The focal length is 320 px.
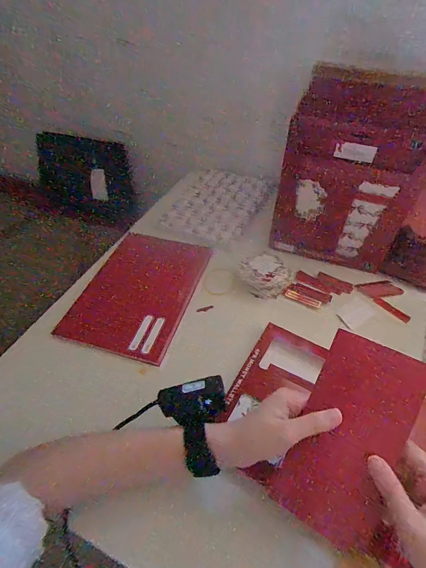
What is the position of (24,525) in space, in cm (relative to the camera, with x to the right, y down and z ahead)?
(-17.1, 21.9, 29.3)

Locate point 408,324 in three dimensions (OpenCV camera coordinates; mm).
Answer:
(307, 63, 507)

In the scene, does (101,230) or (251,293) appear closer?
(101,230)

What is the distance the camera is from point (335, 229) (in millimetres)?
558

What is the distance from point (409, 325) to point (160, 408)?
40.1 centimetres

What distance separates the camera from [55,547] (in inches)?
11.92

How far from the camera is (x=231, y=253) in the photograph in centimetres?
62.8

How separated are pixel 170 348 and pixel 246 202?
386 millimetres

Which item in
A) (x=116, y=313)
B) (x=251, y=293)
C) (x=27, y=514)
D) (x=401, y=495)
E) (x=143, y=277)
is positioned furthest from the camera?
(x=251, y=293)

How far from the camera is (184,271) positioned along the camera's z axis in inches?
21.62

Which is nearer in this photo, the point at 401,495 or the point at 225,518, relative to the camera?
the point at 401,495

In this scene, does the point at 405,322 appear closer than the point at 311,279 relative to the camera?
Yes

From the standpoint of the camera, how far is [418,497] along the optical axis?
0.862 feet

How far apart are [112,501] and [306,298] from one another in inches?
15.28

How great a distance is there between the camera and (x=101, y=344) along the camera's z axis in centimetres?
42.4

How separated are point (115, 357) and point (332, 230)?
0.409m

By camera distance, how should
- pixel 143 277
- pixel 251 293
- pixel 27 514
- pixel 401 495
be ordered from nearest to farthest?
pixel 401 495, pixel 27 514, pixel 143 277, pixel 251 293

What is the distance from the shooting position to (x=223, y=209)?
2.300 ft

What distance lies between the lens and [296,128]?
48.5 cm

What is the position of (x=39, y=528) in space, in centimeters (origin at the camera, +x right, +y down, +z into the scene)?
(-16.1, 22.7, 29.9)

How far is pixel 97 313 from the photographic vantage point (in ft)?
1.343

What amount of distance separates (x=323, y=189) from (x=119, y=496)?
503 mm
